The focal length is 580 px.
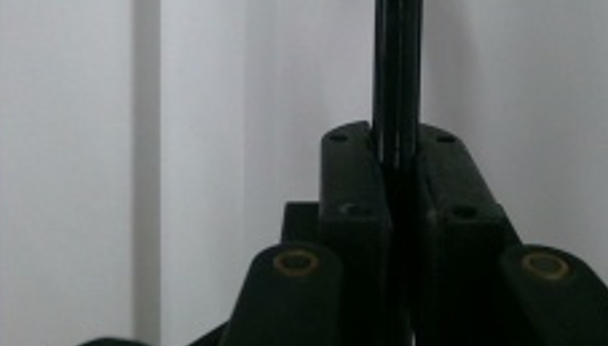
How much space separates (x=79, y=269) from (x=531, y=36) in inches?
4.54

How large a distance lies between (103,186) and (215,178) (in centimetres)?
2.5

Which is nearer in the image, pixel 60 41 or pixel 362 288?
pixel 362 288

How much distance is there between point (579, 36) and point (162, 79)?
9.3cm

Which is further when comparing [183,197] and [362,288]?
[183,197]

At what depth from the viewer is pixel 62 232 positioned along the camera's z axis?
0.454ft

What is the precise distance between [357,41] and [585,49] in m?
0.050

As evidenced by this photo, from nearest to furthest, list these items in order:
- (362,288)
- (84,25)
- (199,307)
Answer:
(362,288)
(84,25)
(199,307)

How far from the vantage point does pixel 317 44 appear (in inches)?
4.96

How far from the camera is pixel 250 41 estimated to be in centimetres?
12.8

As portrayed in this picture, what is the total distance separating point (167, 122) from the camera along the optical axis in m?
0.136

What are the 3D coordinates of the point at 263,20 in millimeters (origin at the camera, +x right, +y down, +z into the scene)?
(-9, -34, 126)

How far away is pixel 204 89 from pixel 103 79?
2.2 cm

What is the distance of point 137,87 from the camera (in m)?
0.130

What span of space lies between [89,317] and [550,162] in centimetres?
11.3

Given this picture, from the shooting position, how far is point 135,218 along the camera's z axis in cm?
13.8

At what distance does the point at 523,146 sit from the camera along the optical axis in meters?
0.128

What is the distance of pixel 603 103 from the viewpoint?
126mm

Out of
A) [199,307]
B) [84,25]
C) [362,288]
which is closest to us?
[362,288]

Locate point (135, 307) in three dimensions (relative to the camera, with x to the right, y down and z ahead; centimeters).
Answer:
(-3.9, 3.1, 14.1)

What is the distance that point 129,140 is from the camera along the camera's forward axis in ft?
0.437

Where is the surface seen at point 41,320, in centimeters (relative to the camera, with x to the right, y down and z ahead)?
(-6.3, 3.5, 14.5)
